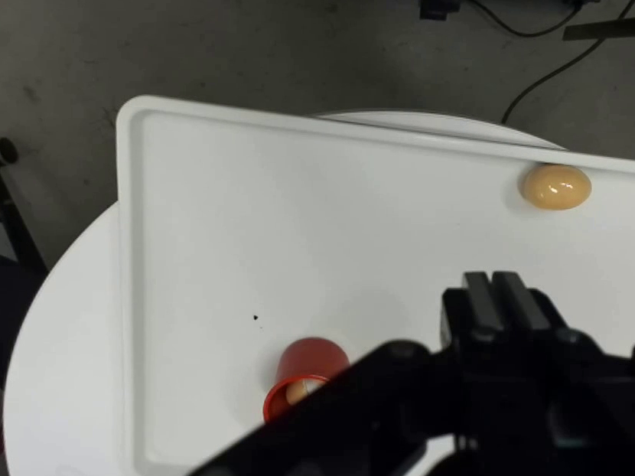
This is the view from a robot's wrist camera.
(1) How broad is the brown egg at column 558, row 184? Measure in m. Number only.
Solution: 0.044
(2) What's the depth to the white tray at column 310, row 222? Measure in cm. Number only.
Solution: 59.5
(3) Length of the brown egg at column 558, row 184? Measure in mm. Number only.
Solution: 64
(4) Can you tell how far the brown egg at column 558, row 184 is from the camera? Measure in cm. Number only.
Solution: 54.5
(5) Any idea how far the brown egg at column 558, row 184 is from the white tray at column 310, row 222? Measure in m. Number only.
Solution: 0.255
